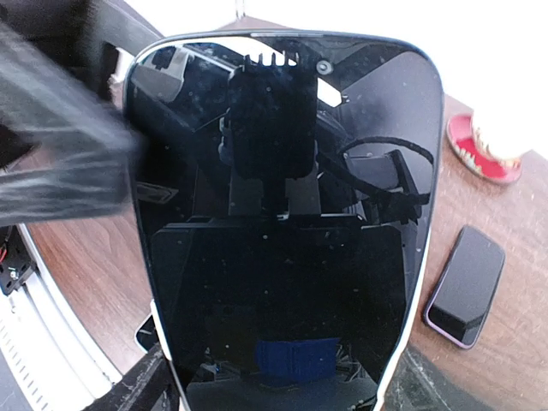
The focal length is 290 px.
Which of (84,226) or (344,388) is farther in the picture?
(84,226)

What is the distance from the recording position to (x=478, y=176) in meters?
0.379

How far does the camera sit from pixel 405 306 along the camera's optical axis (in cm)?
6.8

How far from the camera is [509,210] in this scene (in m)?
0.347

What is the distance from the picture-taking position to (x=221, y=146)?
2.25 inches

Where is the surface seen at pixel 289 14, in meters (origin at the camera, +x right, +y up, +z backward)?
(0.030, 0.484, -0.639)

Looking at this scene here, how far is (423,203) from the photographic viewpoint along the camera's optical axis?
0.061 metres

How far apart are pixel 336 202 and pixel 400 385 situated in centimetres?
5.6

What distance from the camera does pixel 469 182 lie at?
37.2cm

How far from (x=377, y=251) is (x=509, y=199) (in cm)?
45.1

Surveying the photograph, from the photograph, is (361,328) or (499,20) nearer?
(361,328)

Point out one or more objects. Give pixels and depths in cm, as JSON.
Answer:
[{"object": "phone", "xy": [467, 287], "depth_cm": 27.5}]

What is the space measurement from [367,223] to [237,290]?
0.111 feet

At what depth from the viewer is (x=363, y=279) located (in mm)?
65

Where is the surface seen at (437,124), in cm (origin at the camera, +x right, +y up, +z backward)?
(3.5, 1.7, -5.6)

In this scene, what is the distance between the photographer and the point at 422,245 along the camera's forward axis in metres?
0.064

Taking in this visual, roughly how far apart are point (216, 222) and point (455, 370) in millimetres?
317

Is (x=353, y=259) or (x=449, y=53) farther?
(x=449, y=53)
